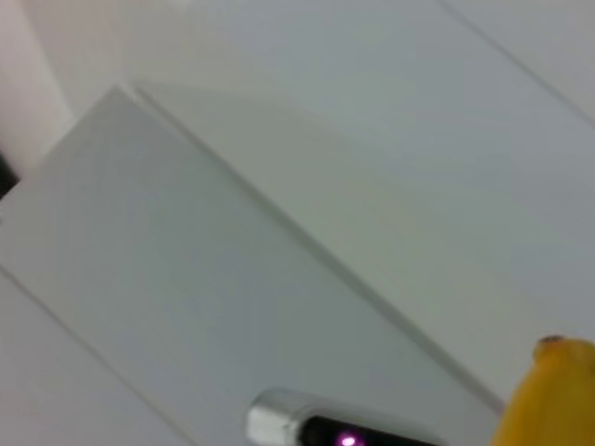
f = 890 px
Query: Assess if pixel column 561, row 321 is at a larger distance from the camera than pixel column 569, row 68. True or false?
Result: True.
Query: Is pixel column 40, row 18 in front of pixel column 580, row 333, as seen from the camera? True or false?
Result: False.
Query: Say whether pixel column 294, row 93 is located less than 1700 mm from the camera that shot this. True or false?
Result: True.
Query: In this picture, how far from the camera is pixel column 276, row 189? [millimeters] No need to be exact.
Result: 1369 mm.
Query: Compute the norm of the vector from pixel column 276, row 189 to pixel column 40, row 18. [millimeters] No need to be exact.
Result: 512 mm.
